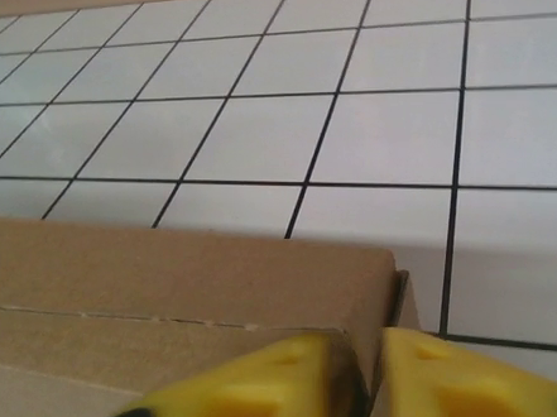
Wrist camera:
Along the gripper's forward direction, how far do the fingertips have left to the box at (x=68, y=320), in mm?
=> That'd be 19 mm.
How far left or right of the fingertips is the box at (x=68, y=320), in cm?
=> My estimate is 6.6 cm to the left.
